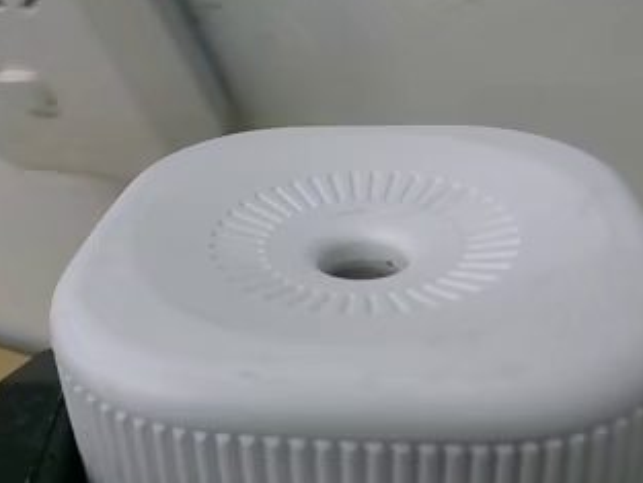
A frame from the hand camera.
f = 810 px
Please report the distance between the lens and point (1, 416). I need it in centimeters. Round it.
~7 cm.
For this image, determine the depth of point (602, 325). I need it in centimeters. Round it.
~6 cm.
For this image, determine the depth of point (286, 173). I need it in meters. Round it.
~0.09 m.
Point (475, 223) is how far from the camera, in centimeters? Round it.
~8 cm.
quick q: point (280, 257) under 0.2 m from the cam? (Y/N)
Y.
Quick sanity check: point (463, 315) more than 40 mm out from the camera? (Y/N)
Y.
